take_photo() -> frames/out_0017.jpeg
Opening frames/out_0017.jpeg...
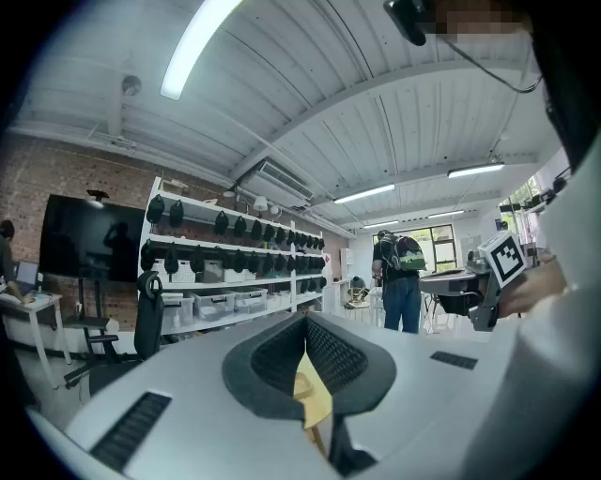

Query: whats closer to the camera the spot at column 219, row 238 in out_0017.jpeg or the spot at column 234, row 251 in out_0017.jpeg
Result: The spot at column 234, row 251 in out_0017.jpeg
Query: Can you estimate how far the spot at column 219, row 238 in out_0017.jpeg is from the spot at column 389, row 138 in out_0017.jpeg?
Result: Approx. 9.8 ft
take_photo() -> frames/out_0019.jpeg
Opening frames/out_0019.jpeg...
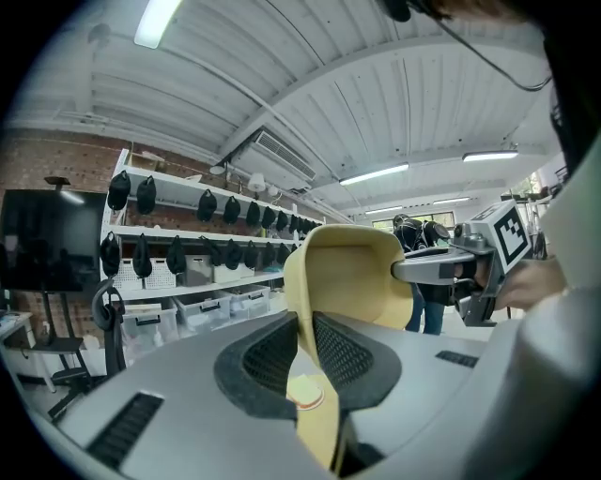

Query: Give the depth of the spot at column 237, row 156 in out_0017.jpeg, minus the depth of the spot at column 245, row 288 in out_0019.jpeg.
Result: 1.7 ft
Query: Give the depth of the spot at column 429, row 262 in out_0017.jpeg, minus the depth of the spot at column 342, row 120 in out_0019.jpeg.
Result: 10.0 ft
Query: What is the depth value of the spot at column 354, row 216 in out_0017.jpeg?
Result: Approx. 14.9 ft
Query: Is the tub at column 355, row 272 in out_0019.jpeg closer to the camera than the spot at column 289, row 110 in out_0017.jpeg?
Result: Yep
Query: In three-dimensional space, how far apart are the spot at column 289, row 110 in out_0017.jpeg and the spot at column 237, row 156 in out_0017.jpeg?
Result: Approx. 3.8 ft
